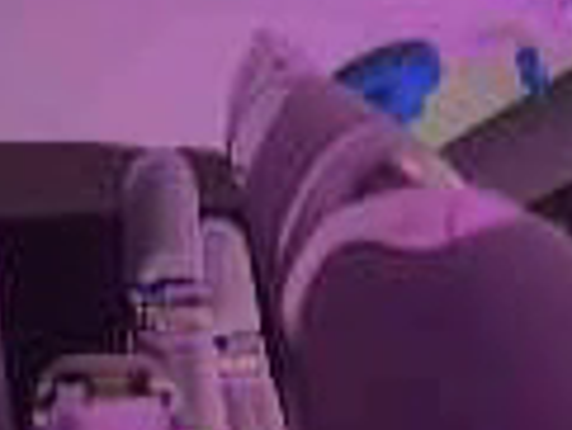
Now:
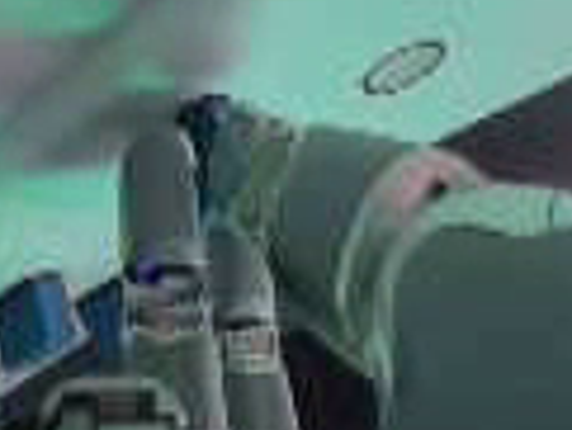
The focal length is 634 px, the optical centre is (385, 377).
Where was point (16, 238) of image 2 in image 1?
out of view
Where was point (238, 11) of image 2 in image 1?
out of view
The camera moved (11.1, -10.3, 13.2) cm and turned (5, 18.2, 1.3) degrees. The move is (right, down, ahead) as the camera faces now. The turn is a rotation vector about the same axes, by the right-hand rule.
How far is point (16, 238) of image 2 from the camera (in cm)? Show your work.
In image 1: out of view, so can't triangulate
Depth ~ 14.1 cm
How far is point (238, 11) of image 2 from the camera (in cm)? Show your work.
In image 1: out of view, so can't triangulate
Depth ~ 10.1 cm
